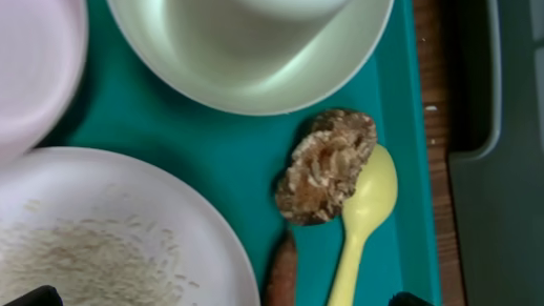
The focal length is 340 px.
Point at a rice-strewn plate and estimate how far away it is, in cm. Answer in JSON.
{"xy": [79, 221], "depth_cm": 17.8}
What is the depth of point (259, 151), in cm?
19.1
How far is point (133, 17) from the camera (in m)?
0.126
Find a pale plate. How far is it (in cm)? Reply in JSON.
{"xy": [67, 183], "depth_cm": 17.0}
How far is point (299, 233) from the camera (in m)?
0.202
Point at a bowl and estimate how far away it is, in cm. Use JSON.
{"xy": [216, 26], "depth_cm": 11.3}
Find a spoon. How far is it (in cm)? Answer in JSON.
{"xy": [368, 206], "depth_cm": 19.4}
